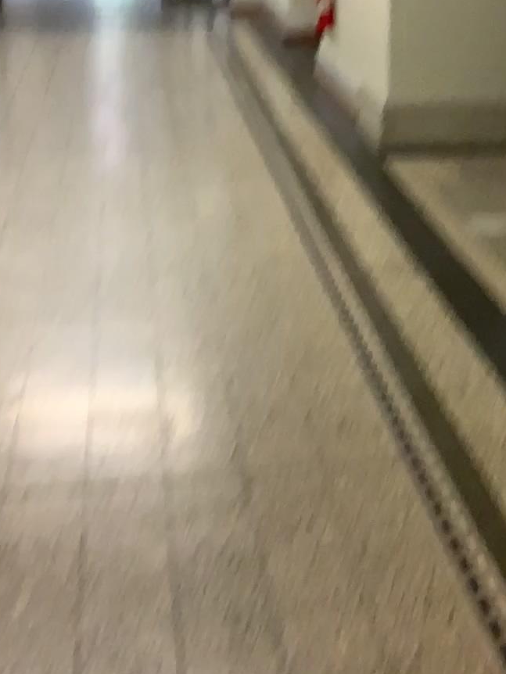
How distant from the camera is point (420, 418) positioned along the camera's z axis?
3587mm

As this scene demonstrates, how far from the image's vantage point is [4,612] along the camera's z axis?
2756 millimetres

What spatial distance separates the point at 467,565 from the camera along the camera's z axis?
9.44ft

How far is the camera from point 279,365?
393 centimetres

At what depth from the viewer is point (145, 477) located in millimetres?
3287

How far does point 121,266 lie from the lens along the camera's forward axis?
480 cm

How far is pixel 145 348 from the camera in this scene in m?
4.08

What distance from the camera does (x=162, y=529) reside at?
305 centimetres

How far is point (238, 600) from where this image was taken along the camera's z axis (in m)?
2.78
